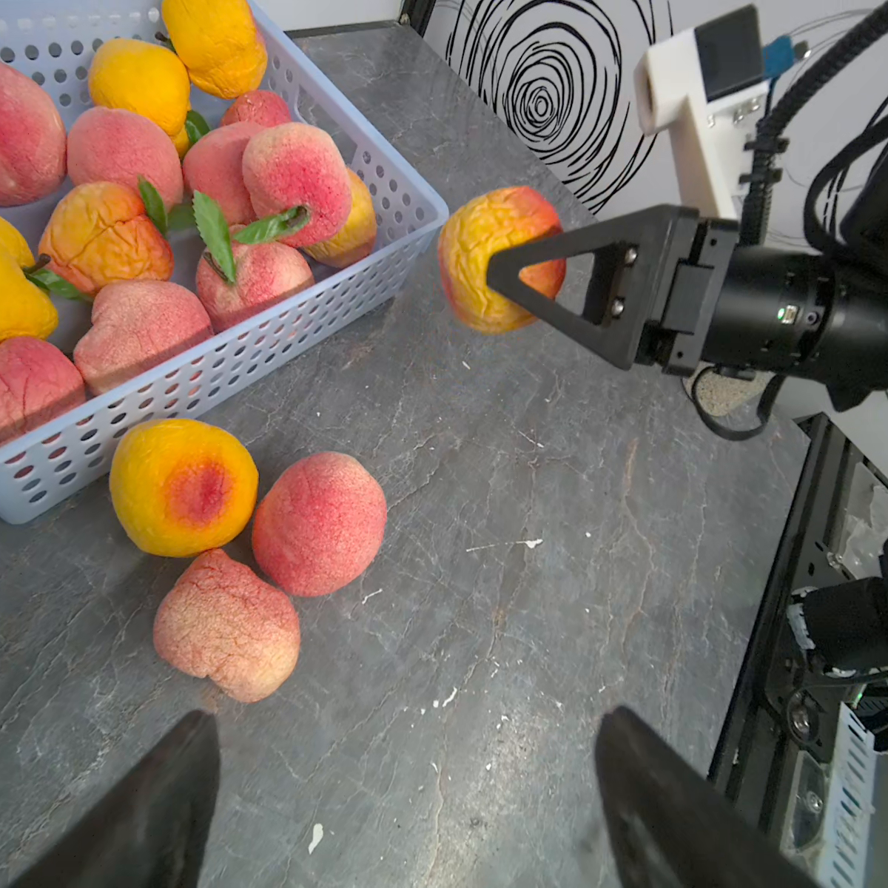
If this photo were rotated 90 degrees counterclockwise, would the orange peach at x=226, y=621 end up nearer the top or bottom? bottom
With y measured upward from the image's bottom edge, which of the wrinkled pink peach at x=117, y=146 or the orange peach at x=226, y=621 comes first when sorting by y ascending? the orange peach
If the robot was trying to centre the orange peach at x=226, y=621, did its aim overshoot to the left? no
